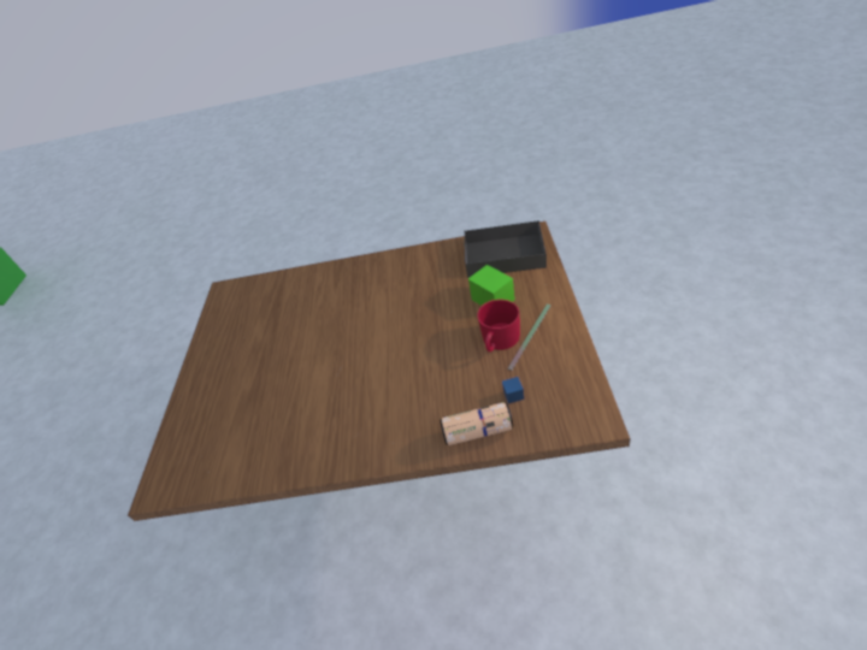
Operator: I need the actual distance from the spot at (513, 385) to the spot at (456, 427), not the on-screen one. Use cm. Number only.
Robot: 15
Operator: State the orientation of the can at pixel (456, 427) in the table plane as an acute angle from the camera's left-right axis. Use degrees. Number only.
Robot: 10
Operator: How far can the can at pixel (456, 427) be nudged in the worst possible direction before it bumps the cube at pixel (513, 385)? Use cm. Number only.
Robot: 2
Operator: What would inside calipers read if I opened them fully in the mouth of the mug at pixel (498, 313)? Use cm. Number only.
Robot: 9
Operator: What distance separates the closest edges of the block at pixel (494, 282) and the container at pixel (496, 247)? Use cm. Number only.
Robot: 4
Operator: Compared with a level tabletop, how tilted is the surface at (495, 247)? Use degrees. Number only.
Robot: 0
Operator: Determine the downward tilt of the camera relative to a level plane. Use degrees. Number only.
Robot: 44
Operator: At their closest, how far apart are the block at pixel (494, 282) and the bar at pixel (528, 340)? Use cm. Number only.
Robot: 8
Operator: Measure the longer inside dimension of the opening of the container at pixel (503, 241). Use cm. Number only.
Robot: 20
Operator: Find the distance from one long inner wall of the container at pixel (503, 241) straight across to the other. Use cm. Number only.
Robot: 14
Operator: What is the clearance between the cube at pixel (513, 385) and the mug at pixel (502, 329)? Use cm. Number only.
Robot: 9
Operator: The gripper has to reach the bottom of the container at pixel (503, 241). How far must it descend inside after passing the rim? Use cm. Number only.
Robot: 4
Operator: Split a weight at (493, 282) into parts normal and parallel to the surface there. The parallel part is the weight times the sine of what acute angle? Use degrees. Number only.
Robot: 0
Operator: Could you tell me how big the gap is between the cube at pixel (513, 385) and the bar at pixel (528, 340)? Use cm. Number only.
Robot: 5
